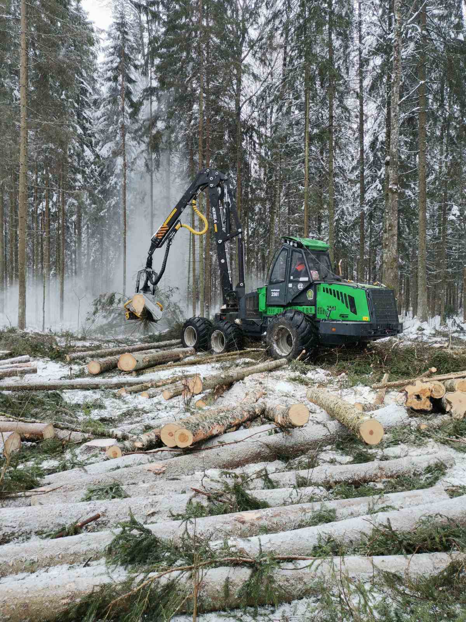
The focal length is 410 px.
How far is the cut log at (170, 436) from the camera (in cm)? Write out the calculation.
Edge pixels: (170, 423), (170, 447)
Real span ≈ 22.8 cm
Span in the image = 447 - 423 = 24 px
Depth = focal length · real span / span in the image = 410 · 22.8 / 24 = 389.5 cm
